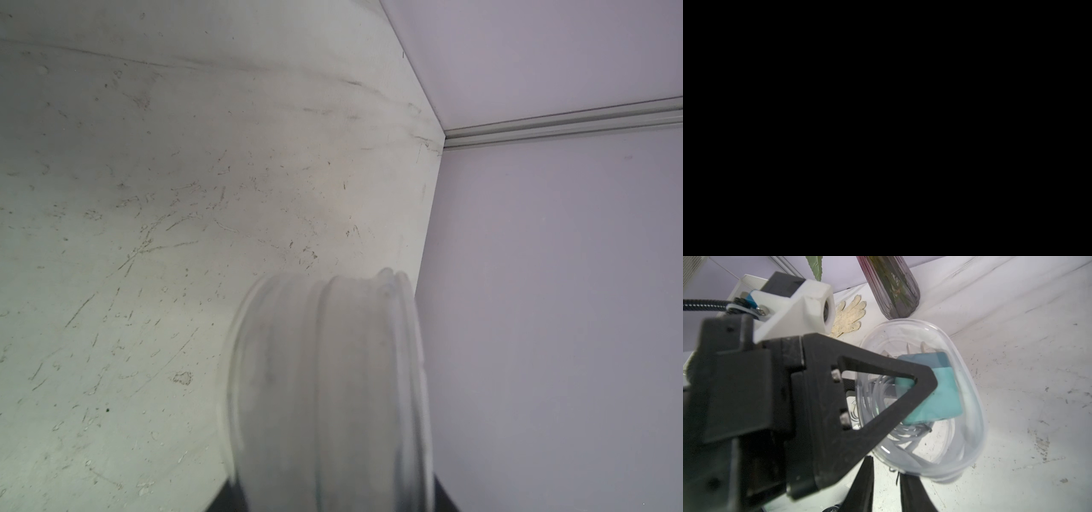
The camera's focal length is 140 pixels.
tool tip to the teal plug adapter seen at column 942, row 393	2.3 in
